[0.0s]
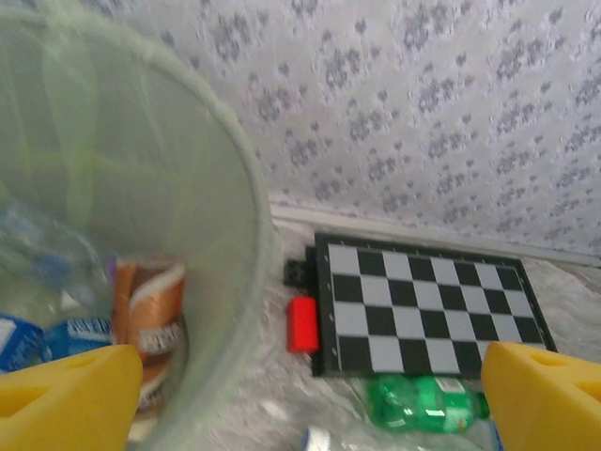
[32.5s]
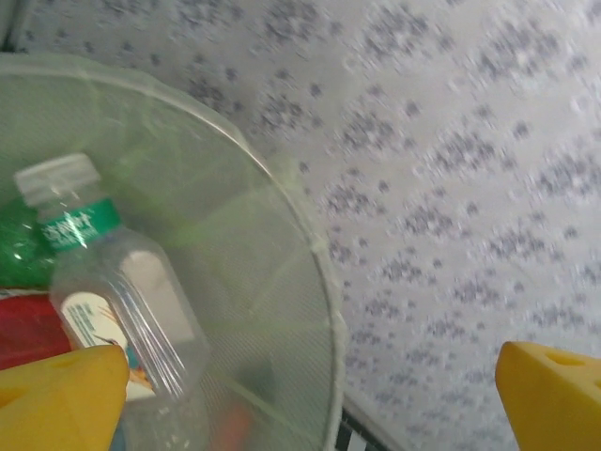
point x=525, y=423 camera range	83 millimeters.
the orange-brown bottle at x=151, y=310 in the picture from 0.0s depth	307 millimeters.
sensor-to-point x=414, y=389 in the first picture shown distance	406 millimeters.
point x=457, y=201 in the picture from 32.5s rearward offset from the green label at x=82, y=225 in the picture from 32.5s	143 millimeters.
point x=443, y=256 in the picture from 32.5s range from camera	406 millimeters.
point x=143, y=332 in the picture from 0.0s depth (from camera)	307 millimeters.
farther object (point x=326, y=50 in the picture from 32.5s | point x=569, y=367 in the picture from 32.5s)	Point x=326, y=50 in the picture from 32.5s.
